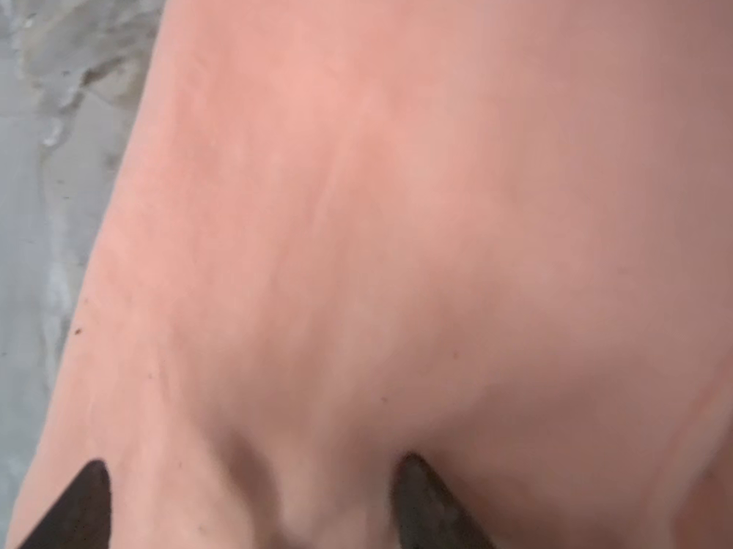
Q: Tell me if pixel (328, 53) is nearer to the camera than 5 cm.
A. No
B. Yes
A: A.
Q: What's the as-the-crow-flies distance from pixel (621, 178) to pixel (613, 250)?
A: 1 cm
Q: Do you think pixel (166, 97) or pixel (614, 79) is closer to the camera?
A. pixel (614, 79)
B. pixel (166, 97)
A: A.
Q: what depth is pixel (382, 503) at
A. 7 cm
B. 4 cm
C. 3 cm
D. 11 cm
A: D.
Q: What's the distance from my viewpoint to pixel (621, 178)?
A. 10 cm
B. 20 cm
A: A.
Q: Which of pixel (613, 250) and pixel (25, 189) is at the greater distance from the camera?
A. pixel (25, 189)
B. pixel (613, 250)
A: A.
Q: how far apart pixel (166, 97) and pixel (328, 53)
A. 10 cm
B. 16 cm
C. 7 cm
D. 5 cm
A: D.
